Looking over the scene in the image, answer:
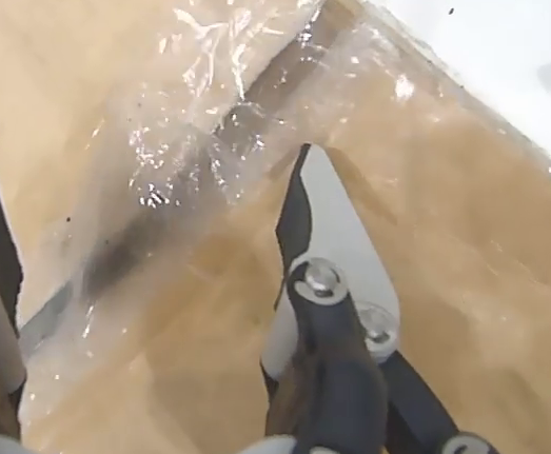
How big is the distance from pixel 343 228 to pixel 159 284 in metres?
0.06

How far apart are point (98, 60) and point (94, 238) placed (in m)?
0.06

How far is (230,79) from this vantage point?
5.52 inches

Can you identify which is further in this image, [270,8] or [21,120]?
[21,120]

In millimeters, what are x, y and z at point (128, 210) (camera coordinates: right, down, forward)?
(-42, -4, 142)

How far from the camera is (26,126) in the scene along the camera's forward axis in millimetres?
160

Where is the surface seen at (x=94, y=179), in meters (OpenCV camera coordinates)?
(-0.056, -0.014, 0.151)

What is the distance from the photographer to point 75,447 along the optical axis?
0.470ft

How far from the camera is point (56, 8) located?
160 mm

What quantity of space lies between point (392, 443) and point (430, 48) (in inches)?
9.68

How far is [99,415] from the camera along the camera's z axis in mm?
144

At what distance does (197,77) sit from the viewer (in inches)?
5.62

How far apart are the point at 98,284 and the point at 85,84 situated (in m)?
0.07

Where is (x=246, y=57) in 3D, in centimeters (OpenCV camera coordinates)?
(-0.7, -4.7, 13.9)

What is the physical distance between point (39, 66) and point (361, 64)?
0.353 ft

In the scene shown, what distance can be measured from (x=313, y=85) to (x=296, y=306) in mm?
69

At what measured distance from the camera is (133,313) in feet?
0.46

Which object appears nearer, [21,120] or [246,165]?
[246,165]

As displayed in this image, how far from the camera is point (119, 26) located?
0.497ft

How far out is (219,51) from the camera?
0.463 feet
